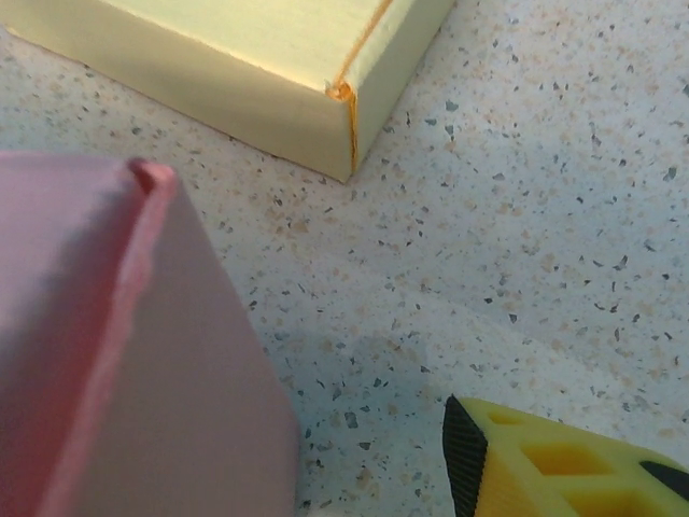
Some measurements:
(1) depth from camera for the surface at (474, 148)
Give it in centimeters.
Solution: 13.8 cm.
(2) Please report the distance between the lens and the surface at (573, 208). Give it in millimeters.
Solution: 131 mm.
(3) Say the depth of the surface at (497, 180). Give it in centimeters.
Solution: 13.5 cm.
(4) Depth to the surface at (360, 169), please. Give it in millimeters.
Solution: 138 mm.
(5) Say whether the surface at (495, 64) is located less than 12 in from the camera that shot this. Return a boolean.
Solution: True
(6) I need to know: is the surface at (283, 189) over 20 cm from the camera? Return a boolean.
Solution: False
